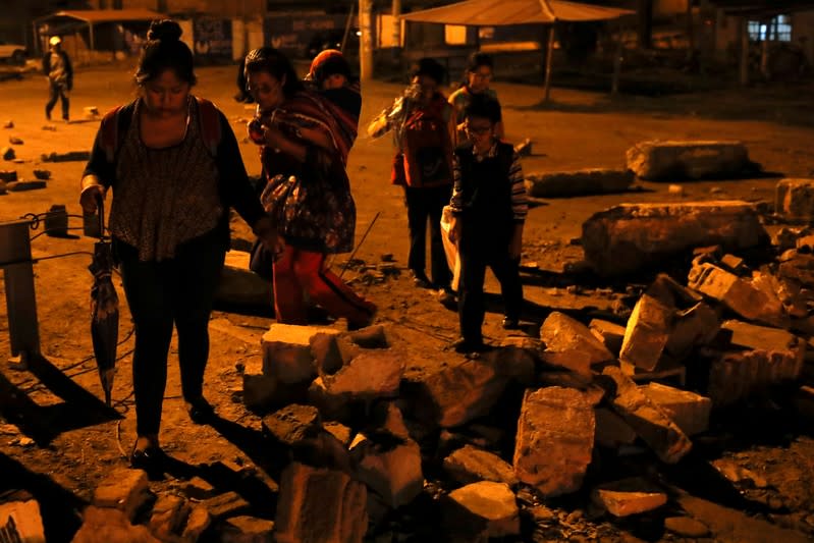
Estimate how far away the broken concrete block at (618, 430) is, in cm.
471.1
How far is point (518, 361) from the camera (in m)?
4.945
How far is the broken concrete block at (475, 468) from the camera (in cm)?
440.2
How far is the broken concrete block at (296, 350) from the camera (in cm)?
489.5
